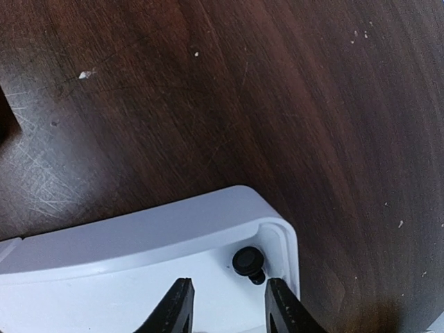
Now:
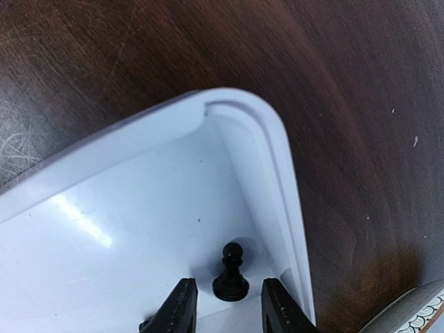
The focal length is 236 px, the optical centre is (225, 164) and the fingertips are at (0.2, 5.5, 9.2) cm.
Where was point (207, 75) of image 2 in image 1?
[269, 180]
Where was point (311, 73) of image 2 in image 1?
[334, 181]
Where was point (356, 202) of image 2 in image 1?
[348, 266]
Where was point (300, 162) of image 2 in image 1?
[315, 238]
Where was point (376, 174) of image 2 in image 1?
[366, 247]
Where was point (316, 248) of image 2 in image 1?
[314, 295]
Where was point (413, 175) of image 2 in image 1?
[396, 247]
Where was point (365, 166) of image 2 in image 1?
[358, 242]
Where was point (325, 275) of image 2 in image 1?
[318, 317]
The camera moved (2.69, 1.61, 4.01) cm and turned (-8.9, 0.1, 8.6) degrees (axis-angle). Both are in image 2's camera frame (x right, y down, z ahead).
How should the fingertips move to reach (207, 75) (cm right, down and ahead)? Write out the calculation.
Match in image 1: (269, 180)
Lens distortion: small
With the camera's turn undone = (269, 180) rotated by (8.9, -0.1, -8.6) degrees = (268, 137)
Parallax in y = 137 − 75 = 62 px
Pixels from centre = 137 − 164 = -27 px
Depth = (focal length × move down − pixels from centre × move ahead) ÷ parallax = (236 × 1.61 − (-27) × 4.01) ÷ 62 = (379.96 − (-108.27)) ÷ 62 = 488.23 ÷ 62 = 7.9 cm
Right of the camera = (x − centre x) × depth ÷ focal length = (207 − 225) × 7.9 ÷ 236 = -0.6 cm
Down from the camera = (y − centre y) × depth ÷ focal length = (75 − 164) × 7.9 ÷ 236 = -3.0 cm
Offset = (right, down, depth) − fingertips = (-0.6, -3.0, 7.9) − (0.2, 5.5, 9.2) = (-0.8, -8.5, -1.3) cm
If I closed now, would that point be between the fingertips? no
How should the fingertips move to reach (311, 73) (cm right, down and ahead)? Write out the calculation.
Match in image 1: (334, 181)
Lens distortion: too large to triangulate
Depth by eye ≈ 8.1 cm
Right of the camera ≈ 3.3 cm
Down from the camera ≈ -3.5 cm
Offset = (right, down, depth) − fingertips = (3.3, -3.5, 8.1) − (0.2, 5.5, 9.2) = (3.1, -9.0, -1.1) cm
If I closed now, would that point be between the fingertips? no
